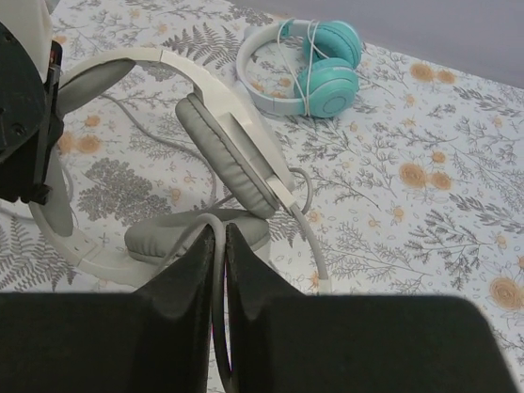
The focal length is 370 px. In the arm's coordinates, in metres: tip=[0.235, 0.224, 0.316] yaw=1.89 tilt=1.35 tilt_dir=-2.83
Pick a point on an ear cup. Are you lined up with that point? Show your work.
Ear cup: pixel (214, 152)
Where the gripper would land if lowered straight down: (211, 324)
Gap right in the image ≈ -0.002 m
Gap up in the image ≈ 0.092 m
Image right, in the arm's axes = (cos(yaw), sin(yaw)) = (cos(1.89), sin(1.89)) = (-0.314, 0.949)
Image up, in the arm's axes = (-sin(yaw), cos(yaw)) = (-0.949, -0.314)
Move = gap right × image right + gap up × image up = -0.002 × (-0.314, 0.949) + 0.092 × (-0.949, -0.314) = (-0.087, -0.031) m
Target = tip + move = (0.235, 0.224) + (-0.087, -0.031) = (0.148, 0.193) m
Distance to move = √((-0.087)² + (-0.031)²) = 0.092 m
Lined up (within 0.02 m)? 0.092 ≥ 0.02, so no
